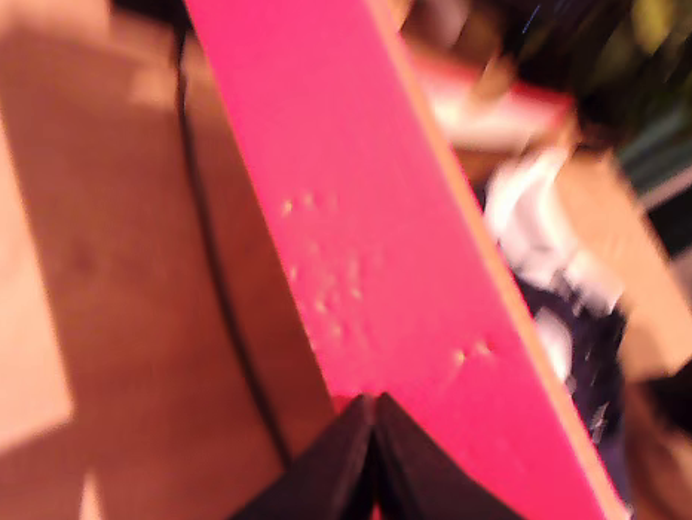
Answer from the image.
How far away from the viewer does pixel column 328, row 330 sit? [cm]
13.8 cm.

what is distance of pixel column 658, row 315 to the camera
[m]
The depth is 0.702 m.

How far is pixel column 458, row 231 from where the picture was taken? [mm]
It's about 127 mm away.

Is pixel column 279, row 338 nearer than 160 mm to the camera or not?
no

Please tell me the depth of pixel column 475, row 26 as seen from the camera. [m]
Its depth is about 0.720 m.

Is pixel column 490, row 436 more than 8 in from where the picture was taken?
no

